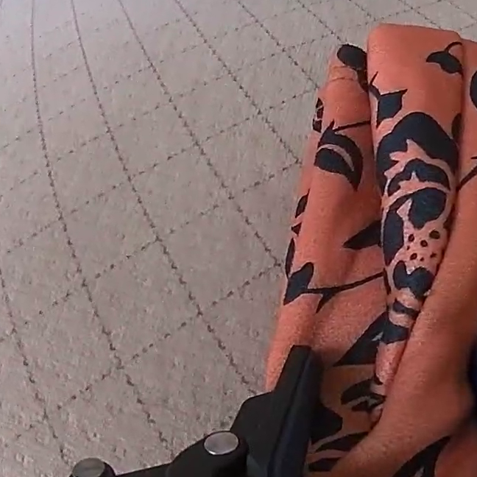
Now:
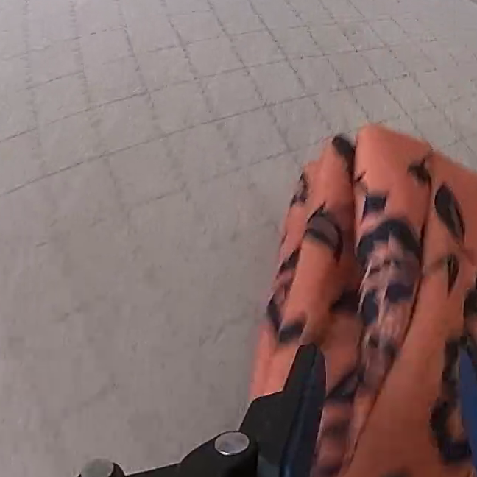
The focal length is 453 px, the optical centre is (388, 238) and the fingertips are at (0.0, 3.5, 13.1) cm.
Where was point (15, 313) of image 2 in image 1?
[17, 303]
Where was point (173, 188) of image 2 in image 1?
[184, 147]
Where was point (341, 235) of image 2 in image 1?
[359, 156]
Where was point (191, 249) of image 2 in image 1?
[205, 205]
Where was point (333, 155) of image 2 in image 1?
[341, 67]
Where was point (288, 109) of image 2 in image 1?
[310, 49]
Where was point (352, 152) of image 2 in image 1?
[363, 59]
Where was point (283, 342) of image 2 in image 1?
[290, 295]
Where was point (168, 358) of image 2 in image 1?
[182, 325]
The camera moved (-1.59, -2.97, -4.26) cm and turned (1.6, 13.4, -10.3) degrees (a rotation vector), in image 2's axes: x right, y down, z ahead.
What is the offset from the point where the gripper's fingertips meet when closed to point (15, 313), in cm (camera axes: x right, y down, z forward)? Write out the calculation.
Match in image 1: (17, 303)
Lens distortion: too large to triangulate
Depth ~ 13.2 cm
Right of the camera ~ -14.8 cm
Down from the camera ~ 3.0 cm
Offset = (right, down, depth) - fingertips = (-14.8, 3.0, 13.2) - (0.0, 3.5, 13.1) = (-14.8, -0.5, 0.1) cm
Between the fingers? no
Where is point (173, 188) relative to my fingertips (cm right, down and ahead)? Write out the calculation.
Match in image 1: (184, 147)
Lens distortion: noticeable, but triangulation still works here
Without the rotation = (184, 147) rotated by (-1.6, -13.4, 10.3) degrees = (64, 98)
Disparity in x = 64 - 173 = -109 px
Pixels from centre = 64 - 388 = -324 px
Depth = (focal length * move right - pixels from centre * move ahead) / disparity = (453 * (-1.59) - (-324) * (-4.26)) / (-109) = (-720.27 - 1380.24) / (-109) = -2100.51 / (-109) = 19.3 cm
Right of the camera ~ -10.0 cm
Down from the camera ~ -2.3 cm
Offset = (right, down, depth) - fingertips = (-10.0, -2.3, 19.3) - (0.0, 3.5, 13.1) = (-10.0, -5.8, 6.2) cm
Between the fingers? no
